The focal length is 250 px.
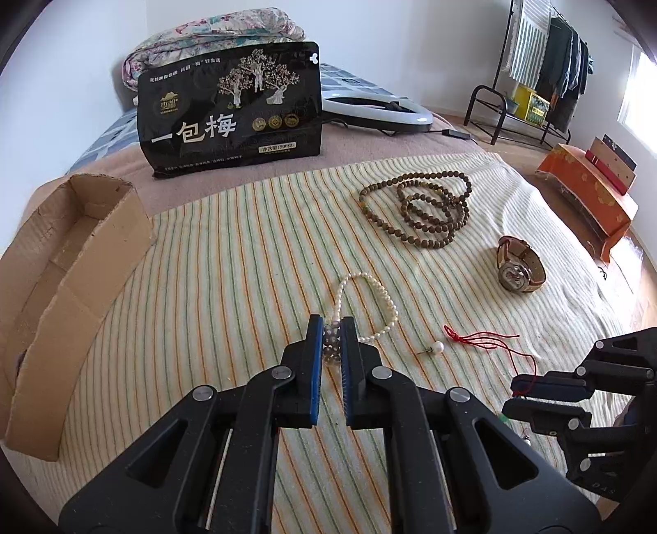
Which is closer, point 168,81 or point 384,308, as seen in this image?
point 384,308

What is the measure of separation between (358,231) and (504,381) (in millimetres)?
174

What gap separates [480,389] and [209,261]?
0.225m

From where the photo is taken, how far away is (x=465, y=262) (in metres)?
0.204

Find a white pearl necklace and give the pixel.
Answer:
[368,295]

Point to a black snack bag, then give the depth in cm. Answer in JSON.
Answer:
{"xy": [234, 110], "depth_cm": 25.1}

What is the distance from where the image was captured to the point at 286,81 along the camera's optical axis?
9.71 inches

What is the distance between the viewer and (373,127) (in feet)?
1.199

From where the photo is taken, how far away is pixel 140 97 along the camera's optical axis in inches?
7.86

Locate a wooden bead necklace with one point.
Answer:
(423, 205)

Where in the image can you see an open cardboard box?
(81, 262)

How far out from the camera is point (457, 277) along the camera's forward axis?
193 millimetres

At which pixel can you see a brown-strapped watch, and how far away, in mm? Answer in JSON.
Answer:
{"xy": [520, 265], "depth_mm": 178}

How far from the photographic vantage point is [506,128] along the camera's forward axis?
1.717m

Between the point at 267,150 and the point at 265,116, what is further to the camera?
the point at 267,150

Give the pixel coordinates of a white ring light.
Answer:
(377, 110)

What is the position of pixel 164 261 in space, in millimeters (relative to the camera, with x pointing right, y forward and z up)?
(-141, 185, -2)

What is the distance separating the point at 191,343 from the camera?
144 mm

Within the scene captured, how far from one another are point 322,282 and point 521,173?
1597 mm

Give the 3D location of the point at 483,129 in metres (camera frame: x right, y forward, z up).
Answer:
(1.201, 1.515, 1.010)

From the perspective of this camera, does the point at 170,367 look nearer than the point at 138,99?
Yes

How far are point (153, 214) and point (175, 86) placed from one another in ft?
0.525

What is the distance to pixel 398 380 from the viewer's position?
0.245 feet
